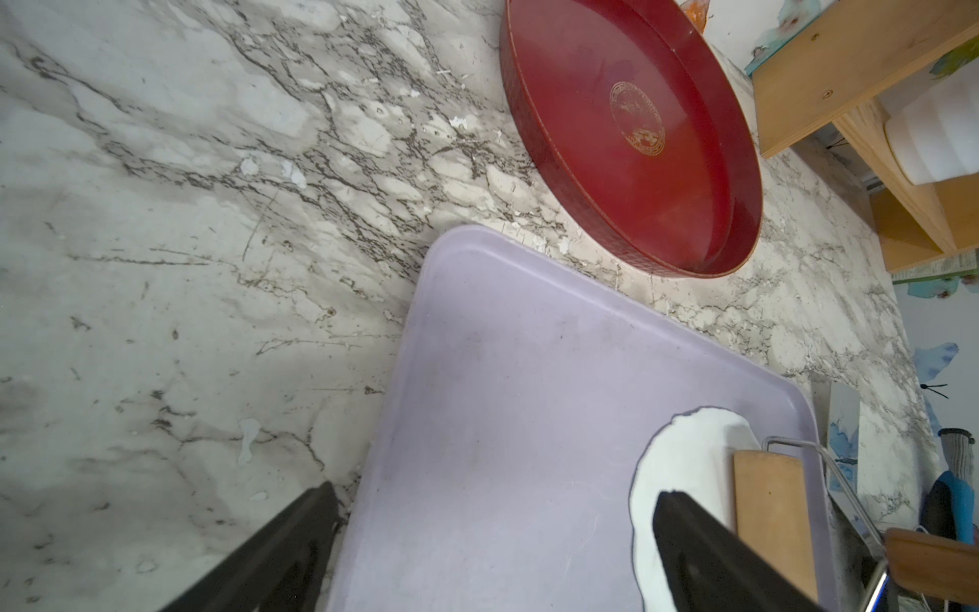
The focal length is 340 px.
[INFO] the wooden roller at [770, 479] horizontal offset from tool tip: 0.192 m to the right
[INFO] alignment offset from the tool axis to the round glossy red tray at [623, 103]: 0.117 m to the right, 0.106 m up
[INFO] range to the dough from gripper tips: 0.200 m
